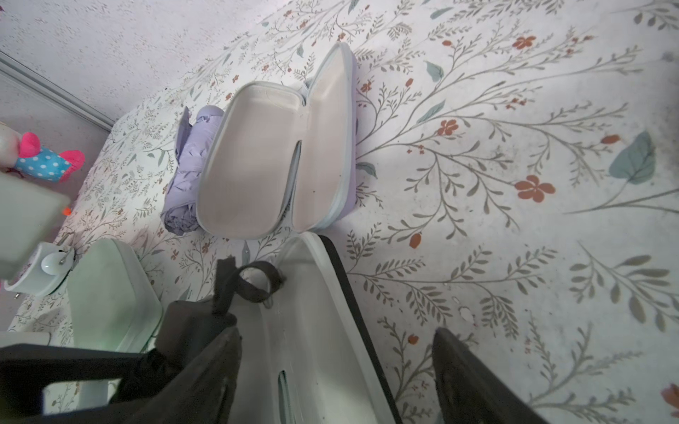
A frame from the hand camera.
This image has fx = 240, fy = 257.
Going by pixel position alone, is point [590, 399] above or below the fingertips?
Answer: Below
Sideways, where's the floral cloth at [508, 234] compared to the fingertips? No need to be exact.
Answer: Right 4 inches
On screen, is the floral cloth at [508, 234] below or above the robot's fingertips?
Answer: Above
